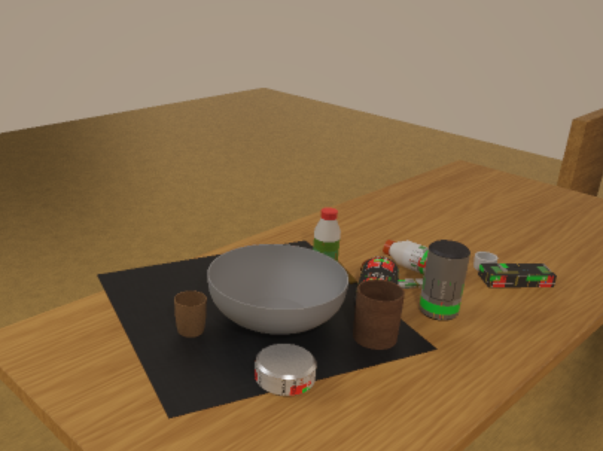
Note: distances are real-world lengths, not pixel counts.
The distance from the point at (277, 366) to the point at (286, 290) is 25.8 centimeters.
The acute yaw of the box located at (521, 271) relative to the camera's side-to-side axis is 8°.
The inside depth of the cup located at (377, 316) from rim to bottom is 7.7 centimeters.
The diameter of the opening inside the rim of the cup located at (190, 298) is 4.7 centimeters.
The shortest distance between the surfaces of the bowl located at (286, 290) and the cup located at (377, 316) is 1.6 centimeters.
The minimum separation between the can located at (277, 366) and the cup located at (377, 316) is 11.0 centimeters.
